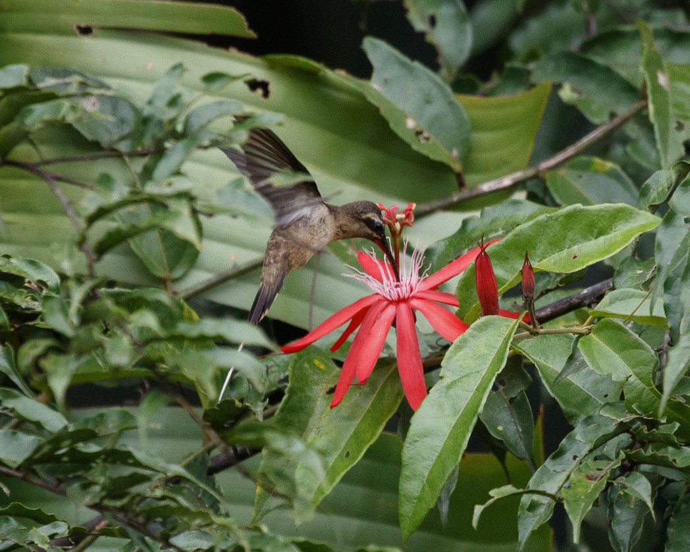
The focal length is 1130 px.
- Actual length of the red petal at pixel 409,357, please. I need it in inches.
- Roughly 1.9 in
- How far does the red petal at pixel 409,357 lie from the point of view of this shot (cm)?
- Roughly 52.4 cm
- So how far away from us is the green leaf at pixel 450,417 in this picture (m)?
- Roughly 0.477 m
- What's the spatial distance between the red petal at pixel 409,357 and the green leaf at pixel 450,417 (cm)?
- Roughly 5.4 cm
